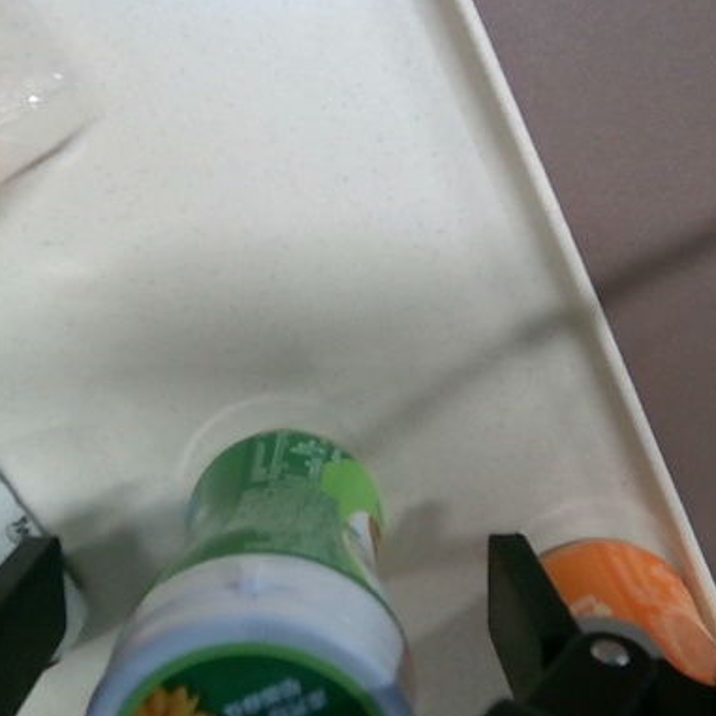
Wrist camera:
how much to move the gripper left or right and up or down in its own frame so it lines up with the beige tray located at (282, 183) The in-plane displacement from the gripper axis to the beige tray located at (282, 183) amounts to 0.2 cm left and 7.7 cm up.
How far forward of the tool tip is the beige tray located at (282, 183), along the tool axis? Depth-wise, along the approach, the beige tray located at (282, 183) lies in front of the fingers by 3.4 cm.
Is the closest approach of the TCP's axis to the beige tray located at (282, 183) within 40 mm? no
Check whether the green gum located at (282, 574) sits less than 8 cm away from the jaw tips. yes
